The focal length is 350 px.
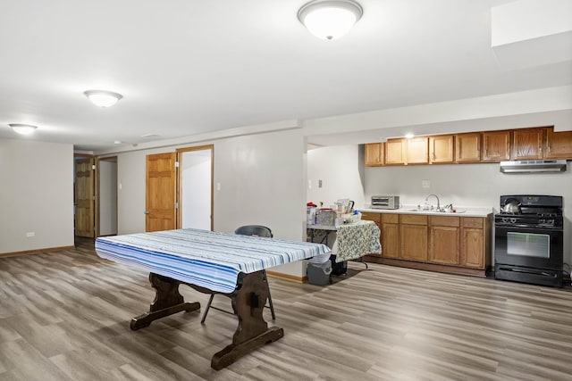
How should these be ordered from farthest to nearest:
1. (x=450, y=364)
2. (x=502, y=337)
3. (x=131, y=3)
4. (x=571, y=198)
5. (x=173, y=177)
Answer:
(x=173, y=177) > (x=571, y=198) > (x=502, y=337) > (x=450, y=364) > (x=131, y=3)

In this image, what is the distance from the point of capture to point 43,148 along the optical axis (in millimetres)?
6766

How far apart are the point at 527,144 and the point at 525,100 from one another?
6.18 feet

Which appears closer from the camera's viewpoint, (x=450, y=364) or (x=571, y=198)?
(x=450, y=364)

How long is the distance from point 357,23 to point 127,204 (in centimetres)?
676

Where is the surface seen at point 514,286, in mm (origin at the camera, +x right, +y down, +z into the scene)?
(2862, 1210, 4434)

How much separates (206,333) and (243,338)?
52 centimetres

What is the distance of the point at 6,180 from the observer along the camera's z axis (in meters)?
6.34

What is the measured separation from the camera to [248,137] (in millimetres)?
5328

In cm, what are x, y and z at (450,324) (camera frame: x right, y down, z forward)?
(150, 122, 321)

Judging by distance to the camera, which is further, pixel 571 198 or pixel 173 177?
pixel 173 177

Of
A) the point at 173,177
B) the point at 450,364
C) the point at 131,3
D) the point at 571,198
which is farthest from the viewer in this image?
the point at 173,177

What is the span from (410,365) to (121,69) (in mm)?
3081

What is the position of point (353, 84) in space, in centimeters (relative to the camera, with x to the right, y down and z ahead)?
(60, -94, 312)

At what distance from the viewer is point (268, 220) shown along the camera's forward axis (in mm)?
5082

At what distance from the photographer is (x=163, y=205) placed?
6.65m

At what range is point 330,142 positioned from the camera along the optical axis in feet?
16.9

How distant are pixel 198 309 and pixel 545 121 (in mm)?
4021

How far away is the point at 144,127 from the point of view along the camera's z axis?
17.2 ft

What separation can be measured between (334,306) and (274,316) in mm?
706

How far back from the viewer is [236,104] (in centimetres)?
389

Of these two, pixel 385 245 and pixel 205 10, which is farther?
pixel 385 245

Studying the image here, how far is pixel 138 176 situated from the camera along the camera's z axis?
7.23m
